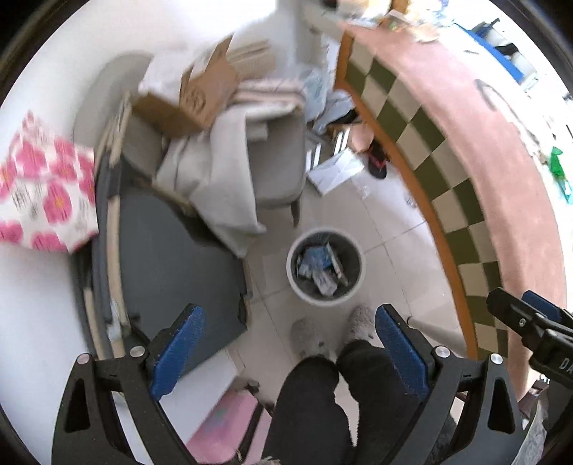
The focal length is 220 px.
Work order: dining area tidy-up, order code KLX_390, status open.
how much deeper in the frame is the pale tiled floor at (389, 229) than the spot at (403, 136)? approx. 22.5 inches
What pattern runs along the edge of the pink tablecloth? It has a checked pattern of dark green and cream squares.
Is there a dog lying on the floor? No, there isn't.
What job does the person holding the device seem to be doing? They seem to be tidying up by putting litter into a bin.
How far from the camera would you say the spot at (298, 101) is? approx. 19.8 inches
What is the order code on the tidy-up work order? The order code is KLX_390.
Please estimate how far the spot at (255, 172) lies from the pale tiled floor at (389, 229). approx. 27.2 inches
